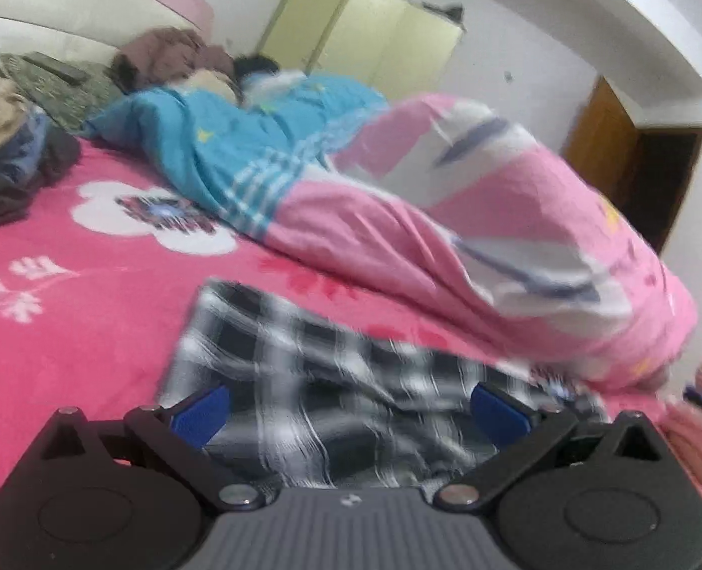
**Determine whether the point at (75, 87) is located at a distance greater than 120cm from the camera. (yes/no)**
No.

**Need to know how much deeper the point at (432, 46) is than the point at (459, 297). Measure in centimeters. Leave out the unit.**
131.9

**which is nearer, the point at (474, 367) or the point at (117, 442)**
point at (117, 442)

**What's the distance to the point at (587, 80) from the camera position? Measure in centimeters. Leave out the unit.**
205.7

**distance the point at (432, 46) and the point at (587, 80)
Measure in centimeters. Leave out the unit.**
129.8

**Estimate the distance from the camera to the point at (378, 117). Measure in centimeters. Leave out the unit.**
68.5

